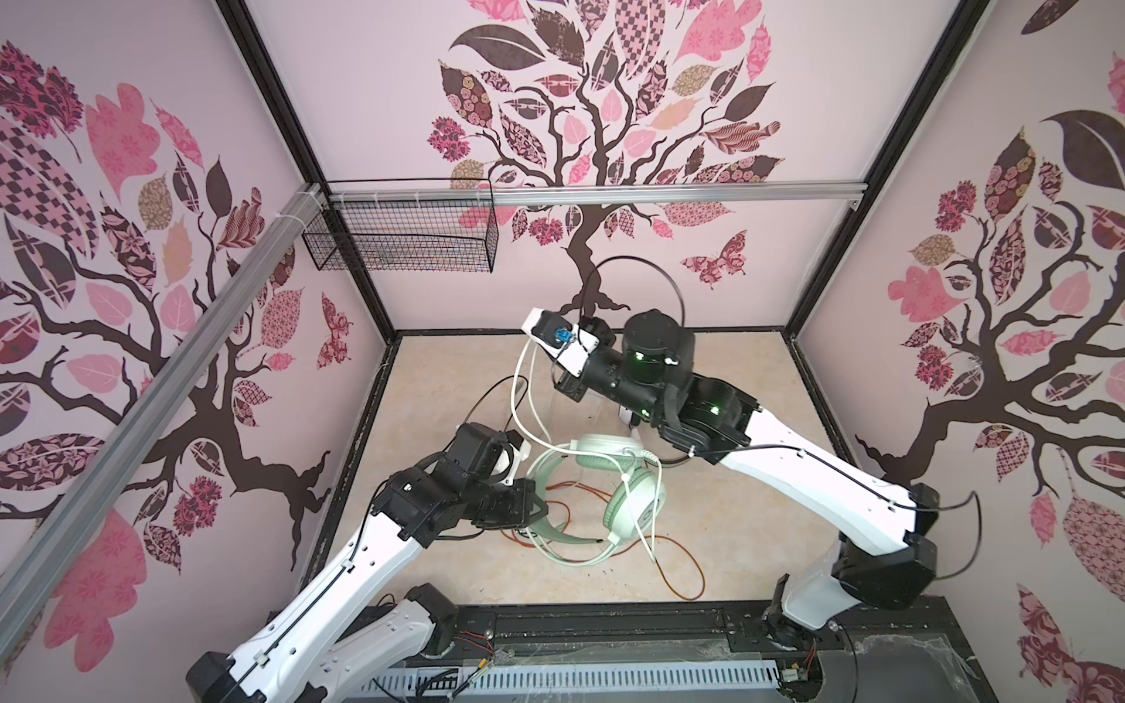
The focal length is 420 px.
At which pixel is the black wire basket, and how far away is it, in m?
(395, 225), 0.962 m
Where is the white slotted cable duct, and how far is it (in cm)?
(570, 678), 71.8 cm
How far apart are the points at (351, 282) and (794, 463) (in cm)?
106.7
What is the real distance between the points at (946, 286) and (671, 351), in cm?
69.9
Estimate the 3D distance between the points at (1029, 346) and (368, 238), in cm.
144.8
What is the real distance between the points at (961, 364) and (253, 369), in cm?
124.3
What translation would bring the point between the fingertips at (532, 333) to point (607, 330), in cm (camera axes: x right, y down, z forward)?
9.8, 0.1, -4.9
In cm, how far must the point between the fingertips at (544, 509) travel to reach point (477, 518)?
15.4
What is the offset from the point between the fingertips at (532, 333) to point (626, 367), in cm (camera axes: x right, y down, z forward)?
11.1, 4.8, -13.4
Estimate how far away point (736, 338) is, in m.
1.195
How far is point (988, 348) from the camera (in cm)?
68.7
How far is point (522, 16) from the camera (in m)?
0.709
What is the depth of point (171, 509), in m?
0.597
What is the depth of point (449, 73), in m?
0.769
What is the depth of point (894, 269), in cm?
85.7
